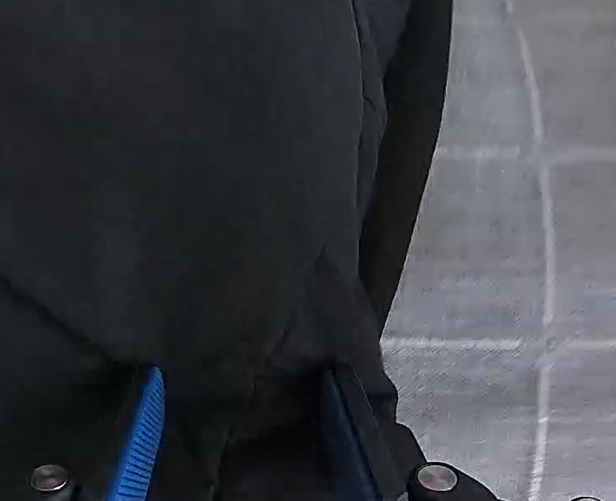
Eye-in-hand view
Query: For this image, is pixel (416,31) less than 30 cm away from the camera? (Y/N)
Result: Y
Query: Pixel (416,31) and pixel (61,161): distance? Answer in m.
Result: 0.115 m
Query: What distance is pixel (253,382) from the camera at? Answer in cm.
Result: 10.9 cm
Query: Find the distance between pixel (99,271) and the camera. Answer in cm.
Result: 10.0 cm
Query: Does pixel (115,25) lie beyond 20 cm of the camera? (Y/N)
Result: N
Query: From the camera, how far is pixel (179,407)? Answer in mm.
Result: 107 mm
